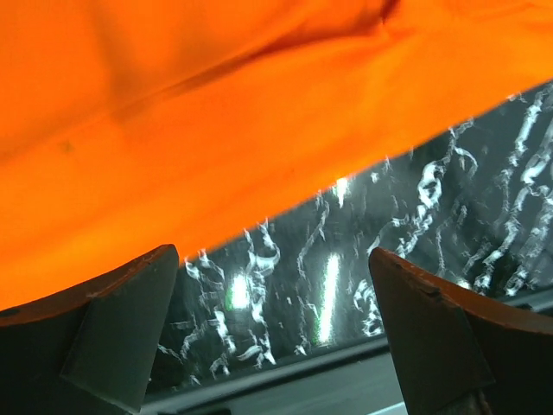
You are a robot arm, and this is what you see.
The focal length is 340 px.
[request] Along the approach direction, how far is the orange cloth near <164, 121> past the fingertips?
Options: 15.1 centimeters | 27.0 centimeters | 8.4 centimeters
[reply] 8.4 centimeters
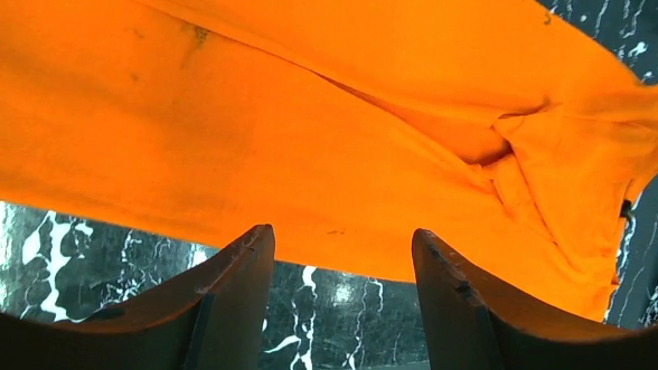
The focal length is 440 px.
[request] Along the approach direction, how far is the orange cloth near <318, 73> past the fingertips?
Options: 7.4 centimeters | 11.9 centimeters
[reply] 11.9 centimeters
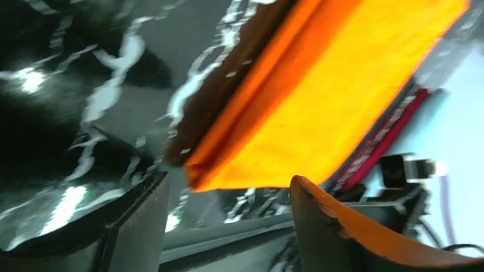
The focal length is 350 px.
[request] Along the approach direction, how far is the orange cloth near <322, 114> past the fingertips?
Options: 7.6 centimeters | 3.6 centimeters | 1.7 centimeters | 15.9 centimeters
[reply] 7.6 centimeters
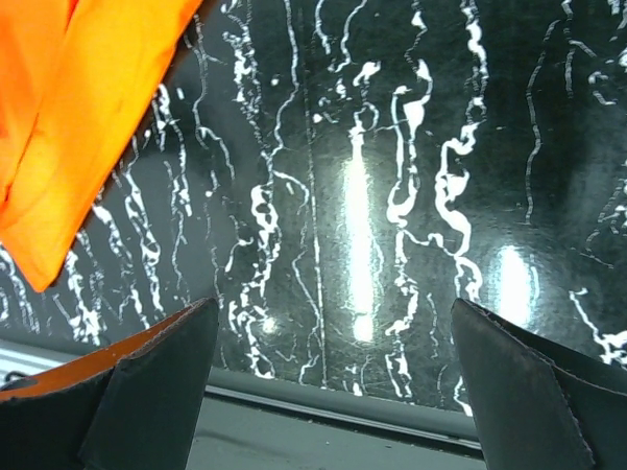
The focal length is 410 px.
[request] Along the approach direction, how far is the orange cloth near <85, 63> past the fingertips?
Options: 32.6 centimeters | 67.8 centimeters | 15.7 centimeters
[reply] 32.6 centimeters
